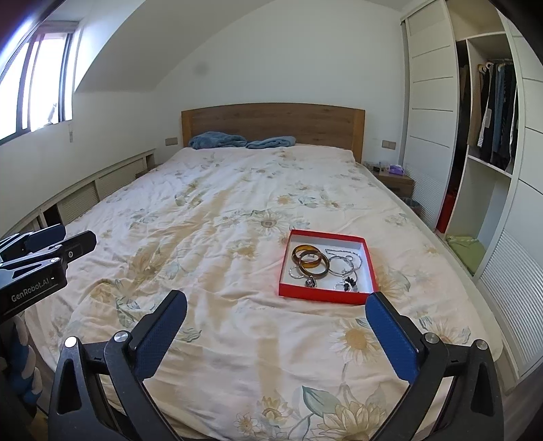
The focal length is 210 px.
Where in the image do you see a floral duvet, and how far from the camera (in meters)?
(220,237), 0.607 meters

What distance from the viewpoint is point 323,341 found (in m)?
0.291

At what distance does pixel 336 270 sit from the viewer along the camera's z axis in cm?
47.7

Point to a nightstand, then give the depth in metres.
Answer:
[394, 178], 1.674 metres

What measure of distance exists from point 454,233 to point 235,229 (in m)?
1.724

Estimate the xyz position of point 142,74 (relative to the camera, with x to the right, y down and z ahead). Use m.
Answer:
(-1.293, -1.480, 1.418)

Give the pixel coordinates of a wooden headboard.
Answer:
(271, 125)

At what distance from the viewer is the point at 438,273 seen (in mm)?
407

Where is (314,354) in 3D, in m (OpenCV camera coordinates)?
(0.067, 0.207, 0.273)

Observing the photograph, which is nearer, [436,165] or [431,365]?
[431,365]

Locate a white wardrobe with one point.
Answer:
[476, 135]

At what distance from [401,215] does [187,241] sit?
76.2 cm

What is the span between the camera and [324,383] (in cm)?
22.1

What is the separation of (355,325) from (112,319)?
0.462 metres

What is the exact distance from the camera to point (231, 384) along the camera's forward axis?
0.232 metres

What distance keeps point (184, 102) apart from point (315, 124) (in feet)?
4.621

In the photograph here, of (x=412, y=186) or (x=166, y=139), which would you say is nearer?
(x=412, y=186)

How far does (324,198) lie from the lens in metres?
0.858

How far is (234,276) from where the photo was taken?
466mm

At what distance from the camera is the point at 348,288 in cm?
41.8

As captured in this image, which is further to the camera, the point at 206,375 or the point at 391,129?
the point at 391,129
